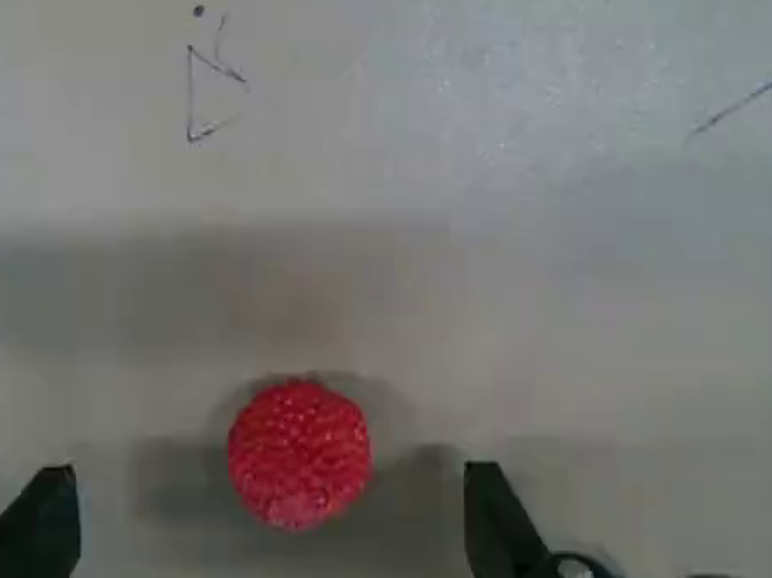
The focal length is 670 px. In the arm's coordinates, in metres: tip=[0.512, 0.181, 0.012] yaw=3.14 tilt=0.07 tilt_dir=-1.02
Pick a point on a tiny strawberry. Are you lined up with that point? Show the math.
Tiny strawberry: pixel (300, 450)
Where the gripper would land: (277, 469)
Offset right in the image ≈ 0.006 m
Offset up in the image ≈ 0.010 m
Image right, in the arm's axes = (cos(yaw), sin(yaw)) = (cos(3.14), sin(3.14)) = (-1.000, 0.002)
Image up, in the arm's axes = (-sin(yaw), cos(yaw)) = (-0.002, -1.000)
Move = offset right × image right + offset up × image up = 0.006 × (-1.000, 0.002) + 0.010 × (-0.002, -1.000) = (-0.006, -0.010) m
Target = tip + move = (0.512, 0.181) + (-0.006, -0.010) = (0.506, 0.171) m
Distance to move = √((-0.006)² + (-0.010)²) = 0.012 m
Lined up (within 0.02 m)? 0.012 < 0.02, so yes
